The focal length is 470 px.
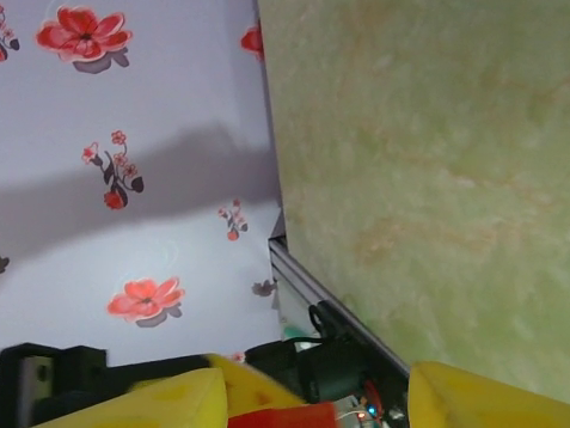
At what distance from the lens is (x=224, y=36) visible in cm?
69.9

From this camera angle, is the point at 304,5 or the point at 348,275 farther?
the point at 348,275

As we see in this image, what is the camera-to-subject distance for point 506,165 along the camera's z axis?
0.263 m

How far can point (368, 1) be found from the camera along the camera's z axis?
0.361 metres

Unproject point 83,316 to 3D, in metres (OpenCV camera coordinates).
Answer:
(-0.313, 0.158, 0.738)

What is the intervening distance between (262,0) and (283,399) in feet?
1.776

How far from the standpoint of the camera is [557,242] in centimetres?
24.0

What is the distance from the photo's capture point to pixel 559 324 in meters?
0.250

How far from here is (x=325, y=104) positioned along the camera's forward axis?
47.7 cm

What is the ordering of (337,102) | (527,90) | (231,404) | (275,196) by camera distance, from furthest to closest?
(275,196)
(337,102)
(527,90)
(231,404)

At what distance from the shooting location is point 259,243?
0.804m

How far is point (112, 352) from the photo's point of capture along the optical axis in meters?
0.769

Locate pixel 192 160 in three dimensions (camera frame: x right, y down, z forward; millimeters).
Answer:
(-143, -83, 731)

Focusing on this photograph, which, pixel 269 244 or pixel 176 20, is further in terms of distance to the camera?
pixel 269 244

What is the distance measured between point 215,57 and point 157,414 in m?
0.688

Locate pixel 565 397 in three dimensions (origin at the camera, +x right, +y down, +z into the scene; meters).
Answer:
(0.159, 0.104, 0.256)

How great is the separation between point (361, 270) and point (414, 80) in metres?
0.217

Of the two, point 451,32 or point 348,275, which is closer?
point 451,32

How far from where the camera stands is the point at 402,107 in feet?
1.145

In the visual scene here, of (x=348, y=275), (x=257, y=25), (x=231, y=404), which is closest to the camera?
(x=231, y=404)

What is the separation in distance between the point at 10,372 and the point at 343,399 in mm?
404

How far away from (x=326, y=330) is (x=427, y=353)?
195 millimetres
